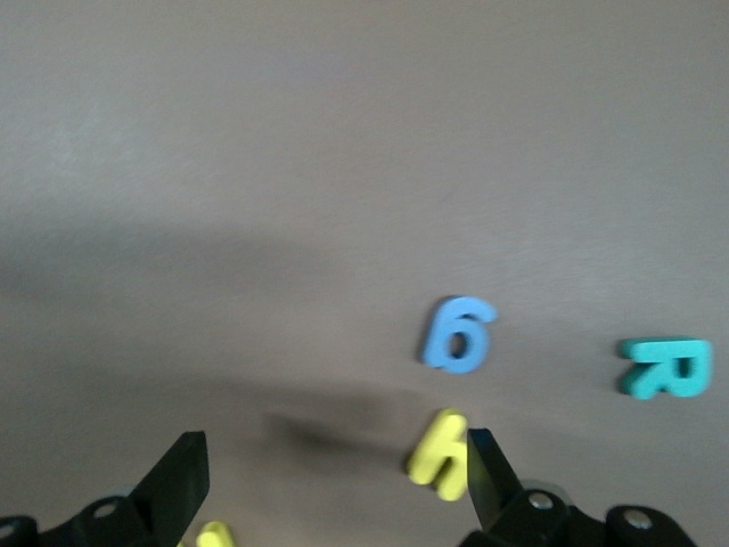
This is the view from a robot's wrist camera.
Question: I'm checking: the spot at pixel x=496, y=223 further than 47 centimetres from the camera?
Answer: No

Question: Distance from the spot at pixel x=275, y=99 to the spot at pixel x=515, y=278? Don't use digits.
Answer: Thirteen centimetres

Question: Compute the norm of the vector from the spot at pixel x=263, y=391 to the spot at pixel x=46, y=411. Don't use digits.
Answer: Nine centimetres

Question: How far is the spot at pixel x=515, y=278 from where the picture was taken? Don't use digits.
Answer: Twenty centimetres

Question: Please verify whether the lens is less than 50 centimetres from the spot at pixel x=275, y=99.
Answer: Yes

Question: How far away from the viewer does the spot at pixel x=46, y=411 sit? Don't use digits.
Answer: Nineteen centimetres

